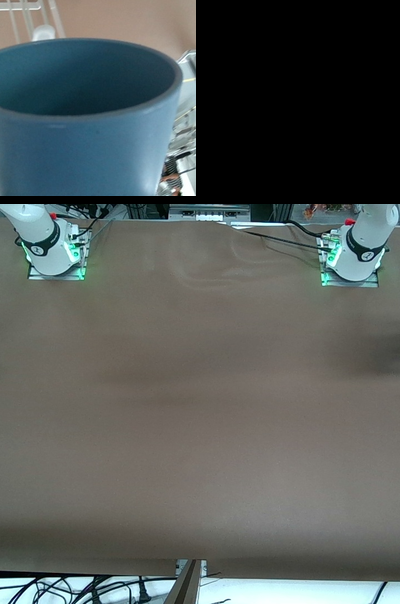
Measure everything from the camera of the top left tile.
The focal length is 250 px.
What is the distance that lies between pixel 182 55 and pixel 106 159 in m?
0.73

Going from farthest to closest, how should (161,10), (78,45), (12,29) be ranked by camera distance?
(161,10) → (12,29) → (78,45)

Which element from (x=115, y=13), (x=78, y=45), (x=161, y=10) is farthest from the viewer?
(x=161, y=10)

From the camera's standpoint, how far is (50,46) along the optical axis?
0.12 m

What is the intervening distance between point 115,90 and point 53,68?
0.03 metres

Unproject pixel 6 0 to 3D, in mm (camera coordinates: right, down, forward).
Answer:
(-134, -143, 372)

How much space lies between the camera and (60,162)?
0.233 feet

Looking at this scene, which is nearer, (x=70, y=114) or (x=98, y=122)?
(x=98, y=122)

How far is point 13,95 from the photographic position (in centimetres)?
11.6

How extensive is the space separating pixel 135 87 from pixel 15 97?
0.182 ft

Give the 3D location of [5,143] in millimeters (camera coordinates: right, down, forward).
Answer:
(-26, 13, 72)

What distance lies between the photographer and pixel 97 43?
0.392 ft

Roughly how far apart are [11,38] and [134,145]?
0.43m

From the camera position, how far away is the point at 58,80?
0.13 m

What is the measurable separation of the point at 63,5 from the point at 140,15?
17.0 centimetres

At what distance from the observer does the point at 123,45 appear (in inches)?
4.54

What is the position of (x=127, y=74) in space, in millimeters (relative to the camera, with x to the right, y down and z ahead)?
(14, -11, 118)

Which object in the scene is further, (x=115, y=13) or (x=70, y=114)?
(x=115, y=13)

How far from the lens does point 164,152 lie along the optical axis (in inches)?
3.54

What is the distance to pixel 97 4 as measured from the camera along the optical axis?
0.44 meters

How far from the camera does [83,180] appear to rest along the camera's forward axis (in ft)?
0.25

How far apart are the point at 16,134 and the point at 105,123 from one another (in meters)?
0.02
